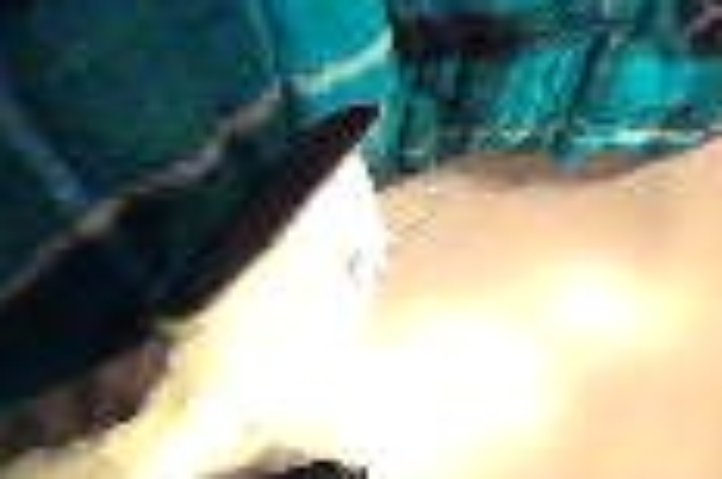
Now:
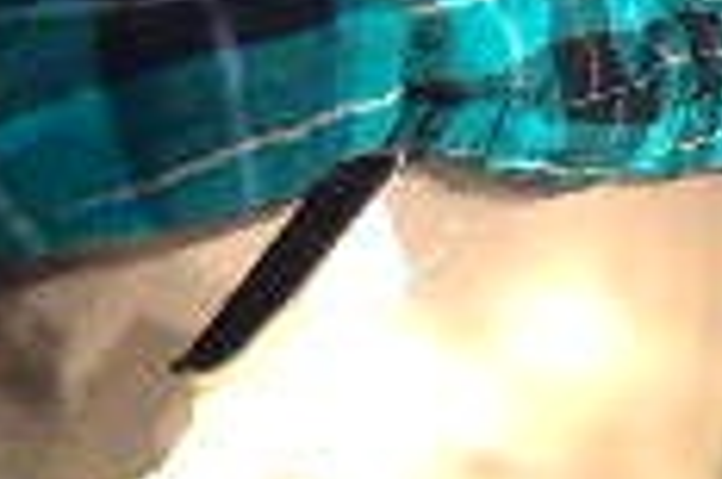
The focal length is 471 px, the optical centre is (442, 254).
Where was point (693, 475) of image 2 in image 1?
out of view
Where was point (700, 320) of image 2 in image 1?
out of view
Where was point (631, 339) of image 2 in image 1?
out of view
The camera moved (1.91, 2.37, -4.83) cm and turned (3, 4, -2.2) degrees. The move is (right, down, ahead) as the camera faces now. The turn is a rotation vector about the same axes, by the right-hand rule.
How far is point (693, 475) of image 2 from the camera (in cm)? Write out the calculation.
Same point in image 1: out of view, so can't triangulate
Depth: about 28.5 cm
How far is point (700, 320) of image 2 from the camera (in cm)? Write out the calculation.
Same point in image 1: out of view, so can't triangulate
Depth: about 25.8 cm
